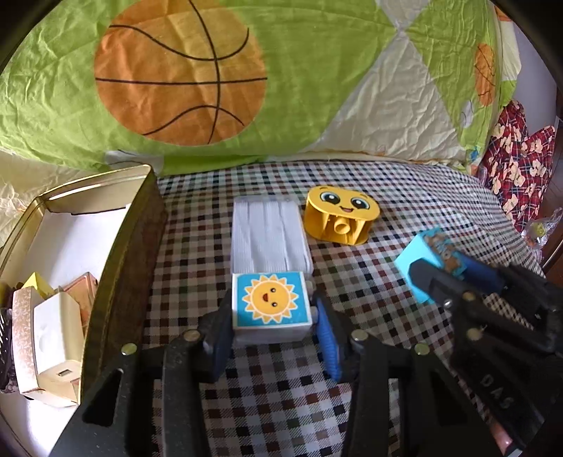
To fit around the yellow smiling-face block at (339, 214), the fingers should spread 2.2 inches.
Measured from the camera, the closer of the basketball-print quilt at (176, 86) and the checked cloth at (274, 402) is the checked cloth.
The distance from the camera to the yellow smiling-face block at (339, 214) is 6.1 inches.
